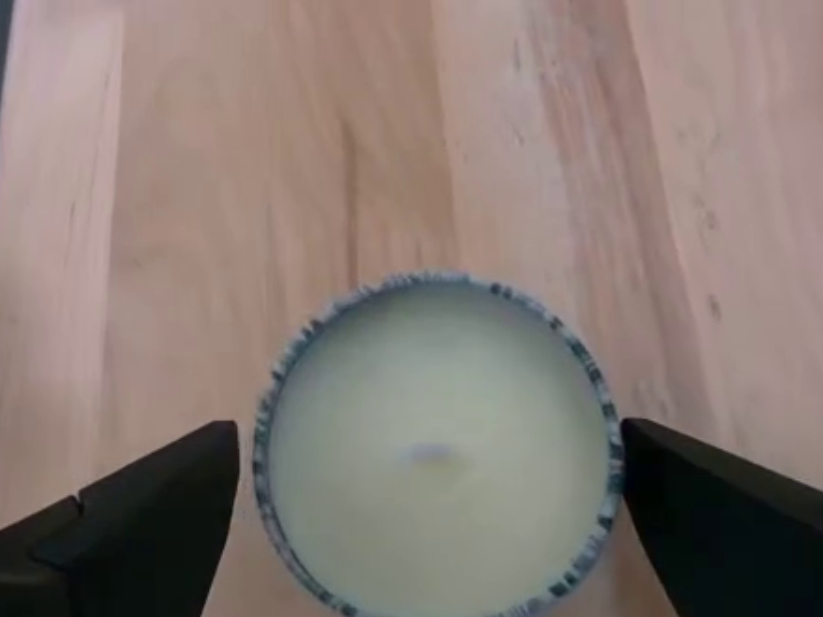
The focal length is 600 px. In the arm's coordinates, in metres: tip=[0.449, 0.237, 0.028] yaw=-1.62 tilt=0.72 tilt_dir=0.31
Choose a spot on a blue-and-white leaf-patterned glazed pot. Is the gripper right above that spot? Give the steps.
Blue-and-white leaf-patterned glazed pot: at (433, 449)
Spot straight below the gripper: (425, 443)
Gap right in the image ~ 0.002 m
Gap up in the image ~ -0.001 m
Image right, in the arm's axes = (cos(yaw), sin(yaw)) = (cos(-1.62), sin(-1.62)) = (-0.049, -0.999)
Image up, in the arm's axes = (-sin(yaw), cos(yaw)) = (0.999, -0.049)
Move = gap right * image right + gap up * image up = 0.002 * (-0.049, -0.999) + (-0.001) * (0.999, -0.049) = (-0.001, -0.002) m
Goal = tip + move = (0.449, 0.237) + (-0.001, -0.002) = (0.448, 0.235) m
Distance to move = sqrt((-0.001)**2 + (-0.002)**2) = 0.002 m
Lined up (within 0.02 m)? 0.002 < 0.02, so yes
